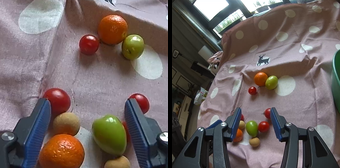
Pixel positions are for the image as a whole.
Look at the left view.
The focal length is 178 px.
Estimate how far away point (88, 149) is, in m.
0.168
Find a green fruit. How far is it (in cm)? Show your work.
Position in the image: (132, 46)
Edge pixels: (133, 34), (133, 60)
Size in pixels = 60 − 34 = 26 px
Physical size ≈ 3.9 cm
Distance from the camera = focal length × physical size ÷ size in pixels = 178 × 3.9 ÷ 26 = 26.7 cm
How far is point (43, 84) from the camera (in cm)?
17.4
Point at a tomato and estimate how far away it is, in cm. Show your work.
Position in the image: (89, 44)
Edge pixels: (78, 42), (98, 47)
Size in pixels = √((98 − 78)² + (47 − 42)²) = 21 px
Physical size ≈ 2.7 cm
Distance from the camera = focal length × physical size ÷ size in pixels = 178 × 2.7 ÷ 21 = 22.9 cm
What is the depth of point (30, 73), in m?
0.166
